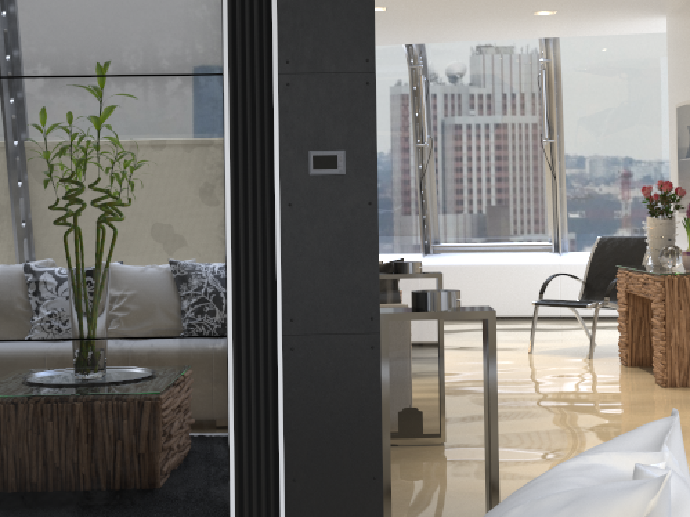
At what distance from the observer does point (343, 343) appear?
366 cm

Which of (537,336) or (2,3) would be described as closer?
(2,3)

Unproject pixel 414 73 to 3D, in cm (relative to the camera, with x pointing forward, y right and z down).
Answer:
(1339, 76, -203)

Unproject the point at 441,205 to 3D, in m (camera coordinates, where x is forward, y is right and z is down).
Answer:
(13.90, 1.10, -0.61)

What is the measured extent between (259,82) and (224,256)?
528 millimetres

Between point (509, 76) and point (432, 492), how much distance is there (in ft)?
32.9

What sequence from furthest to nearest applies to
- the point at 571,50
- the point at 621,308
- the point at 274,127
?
the point at 571,50 > the point at 621,308 > the point at 274,127

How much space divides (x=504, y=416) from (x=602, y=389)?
1270 mm

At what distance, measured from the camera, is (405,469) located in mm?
3719

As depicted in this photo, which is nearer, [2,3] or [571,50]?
[2,3]

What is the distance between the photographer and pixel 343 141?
3.64 m

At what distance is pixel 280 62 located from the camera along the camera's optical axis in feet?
11.9

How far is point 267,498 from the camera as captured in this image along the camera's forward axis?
369 centimetres

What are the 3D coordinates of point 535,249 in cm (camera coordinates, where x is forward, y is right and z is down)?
(1364, 214, -10)

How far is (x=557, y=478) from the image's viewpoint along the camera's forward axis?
123cm

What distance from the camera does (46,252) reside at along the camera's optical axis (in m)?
3.66

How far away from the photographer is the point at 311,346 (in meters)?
3.66

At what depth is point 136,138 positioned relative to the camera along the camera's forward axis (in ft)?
12.0

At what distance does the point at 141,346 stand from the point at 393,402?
2.51ft

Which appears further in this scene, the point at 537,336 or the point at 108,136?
the point at 537,336

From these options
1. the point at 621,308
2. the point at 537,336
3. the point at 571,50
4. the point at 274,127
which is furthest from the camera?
the point at 571,50

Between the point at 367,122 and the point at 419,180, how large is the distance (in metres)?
10.00

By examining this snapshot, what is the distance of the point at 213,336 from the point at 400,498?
0.74 m
